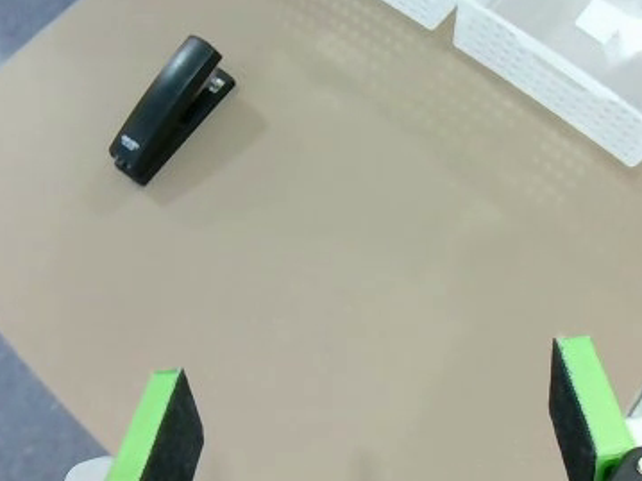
How far away does the black stapler sit from the point where this was shot? In inches, please. A rough figure will do.
=> Looks like 19 in.
Work out how long the black stapler is. In inches, please. A rough figure will do.
=> It's 5 in long.
